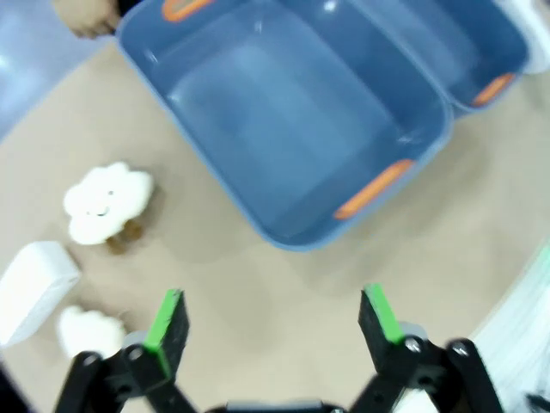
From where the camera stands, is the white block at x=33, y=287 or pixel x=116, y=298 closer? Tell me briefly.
The white block at x=33, y=287 is closer.

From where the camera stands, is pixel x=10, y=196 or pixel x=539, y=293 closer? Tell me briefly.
Pixel x=10, y=196 is closer.

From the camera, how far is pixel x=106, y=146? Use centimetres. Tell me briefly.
Estimated at 31.0cm.

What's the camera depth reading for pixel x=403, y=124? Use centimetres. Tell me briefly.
Depth: 31.3cm.

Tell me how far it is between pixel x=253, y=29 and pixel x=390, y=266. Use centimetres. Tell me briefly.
I get 31.2cm.

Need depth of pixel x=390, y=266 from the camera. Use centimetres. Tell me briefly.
It's roughly 31.7cm from the lens.

